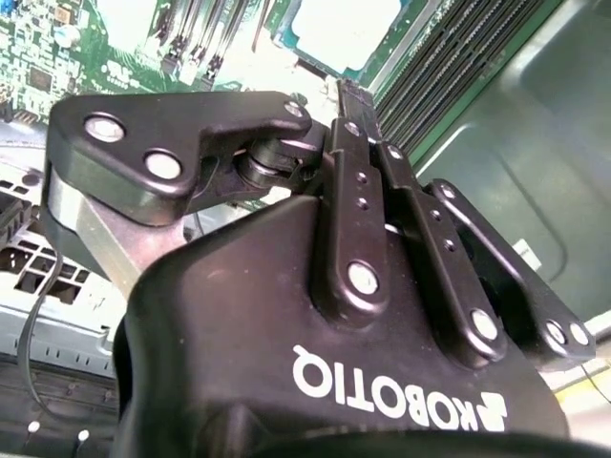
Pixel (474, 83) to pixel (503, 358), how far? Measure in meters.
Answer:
They're about 0.166 meters apart.
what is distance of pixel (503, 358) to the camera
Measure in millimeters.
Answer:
Approximately 88 millimeters.
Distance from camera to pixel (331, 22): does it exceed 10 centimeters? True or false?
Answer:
True.
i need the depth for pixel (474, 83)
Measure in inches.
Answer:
I'd estimate 8.1 inches.
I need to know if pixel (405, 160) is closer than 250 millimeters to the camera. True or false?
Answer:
True.
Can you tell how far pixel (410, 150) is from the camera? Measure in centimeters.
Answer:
Estimated at 21.9 centimeters.
